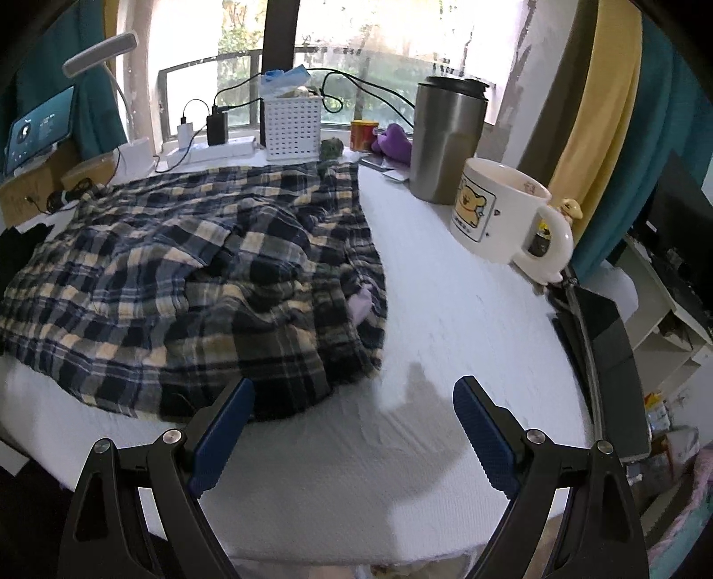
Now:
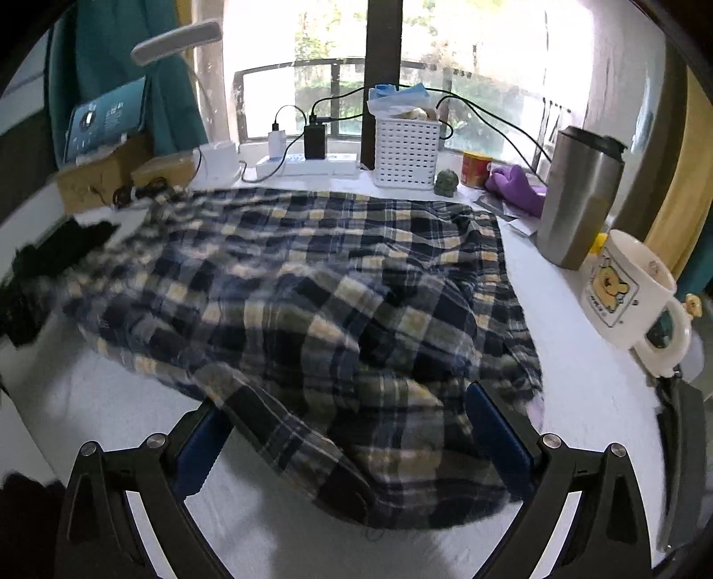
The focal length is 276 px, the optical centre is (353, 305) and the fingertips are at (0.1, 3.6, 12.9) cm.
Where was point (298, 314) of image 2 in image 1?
[161, 247]
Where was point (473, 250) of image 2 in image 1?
[327, 191]
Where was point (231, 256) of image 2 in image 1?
[130, 225]
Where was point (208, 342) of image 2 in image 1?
[105, 288]
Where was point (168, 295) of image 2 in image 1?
[84, 263]
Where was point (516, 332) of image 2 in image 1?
[360, 247]
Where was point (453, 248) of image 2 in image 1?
[311, 193]
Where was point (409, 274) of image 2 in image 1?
[254, 209]
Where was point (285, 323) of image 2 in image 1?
[152, 256]
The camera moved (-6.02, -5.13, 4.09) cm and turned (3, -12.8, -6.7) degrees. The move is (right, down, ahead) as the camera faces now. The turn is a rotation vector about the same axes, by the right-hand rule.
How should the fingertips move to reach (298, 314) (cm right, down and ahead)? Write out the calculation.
Match in image 1: (161, 247)
Lens distortion: too large to triangulate
Estimated depth ~ 14.4 cm
Right of the camera = (x - centre x) * depth / focal length = (298 - 353) * 14.4 / 276 = -2.9 cm
Down from the camera = (y - centre y) * depth / focal length = (314 - 305) * 14.4 / 276 = 0.5 cm
Offset = (right, down, depth) - fingertips = (-2.9, 0.5, 14.4) - (0.1, 3.6, 12.9) = (-3.0, -3.1, 1.5) cm
Between the fingers? no
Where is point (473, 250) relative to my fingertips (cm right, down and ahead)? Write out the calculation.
Match in image 1: (327, 191)
Lens distortion: too large to triangulate
Estimated depth ~ 21.9 cm
Right of the camera ~ 10.4 cm
Down from the camera ~ -4.8 cm
Offset = (right, down, depth) - fingertips = (10.4, -4.8, 21.9) - (0.1, 3.6, 12.9) = (10.3, -8.4, 9.0) cm
Between the fingers? no
